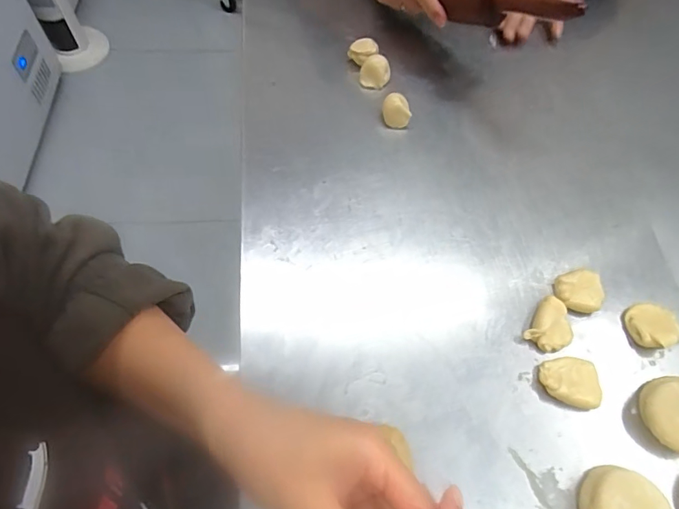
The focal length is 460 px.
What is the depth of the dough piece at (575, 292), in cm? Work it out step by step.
Edge pixels: (553, 291), (604, 291)
Physical size ≈ 5.0 cm
Apparent size = 604 - 553 = 51 px
Distance = focal length * physical size / apparent size = 460 * 5.0 / 51 = 45.1 cm
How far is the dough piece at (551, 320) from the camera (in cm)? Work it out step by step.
Edge pixels: (565, 306), (536, 348)
Physical size ≈ 4.8 cm
Apparent size = sqrt((565 - 536)^2 + (348 - 306)^2) = 51 px
Distance = focal length * physical size / apparent size = 460 * 4.8 / 51 = 43.3 cm
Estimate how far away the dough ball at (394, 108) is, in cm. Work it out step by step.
Edge pixels: (396, 92), (396, 130)
Physical size ≈ 4.5 cm
Apparent size = 130 - 92 = 38 px
Distance = focal length * physical size / apparent size = 460 * 4.5 / 38 = 54.5 cm
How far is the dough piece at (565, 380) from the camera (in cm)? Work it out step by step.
Edge pixels: (538, 383), (599, 383)
Physical size ≈ 5.5 cm
Apparent size = 599 - 538 = 61 px
Distance = focal length * physical size / apparent size = 460 * 5.5 / 61 = 41.5 cm
